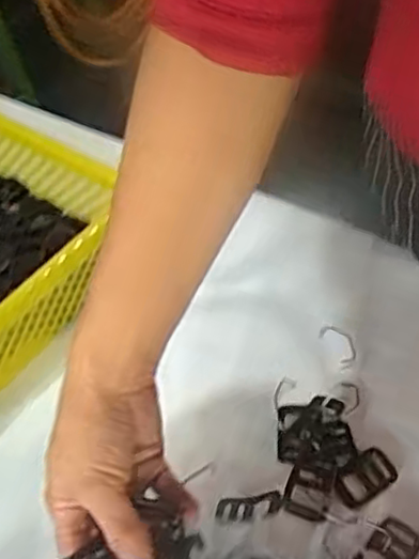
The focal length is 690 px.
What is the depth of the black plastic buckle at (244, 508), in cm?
46.1
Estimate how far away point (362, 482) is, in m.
0.47
